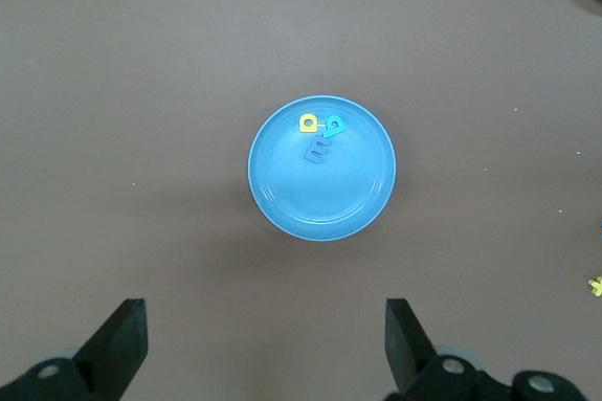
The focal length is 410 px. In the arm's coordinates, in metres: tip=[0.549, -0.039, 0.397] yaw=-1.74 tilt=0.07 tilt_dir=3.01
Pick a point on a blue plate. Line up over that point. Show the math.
Blue plate: at (321, 178)
Spot straight below the gripper: (284, 153)
Offset right in the picture: about 0.050 m
Offset up in the picture: about -0.036 m
Picture right, in the arm's axes = (cos(yaw), sin(yaw)) = (cos(-1.74), sin(-1.74)) = (-0.168, -0.986)
Picture up, in the arm's axes = (-sin(yaw), cos(yaw)) = (0.986, -0.168)
Move = offset right * picture right + offset up * picture up = 0.050 * (-0.168, -0.986) + (-0.036) * (0.986, -0.168) = (-0.044, -0.043) m
Target = tip + move = (0.549, -0.039) + (-0.044, -0.043) = (0.505, -0.082) m
Length of the move = sqrt((-0.044)^2 + (-0.043)^2) = 0.062 m
Lined up already (within 0.02 m)? 0.062 >= 0.02, so no
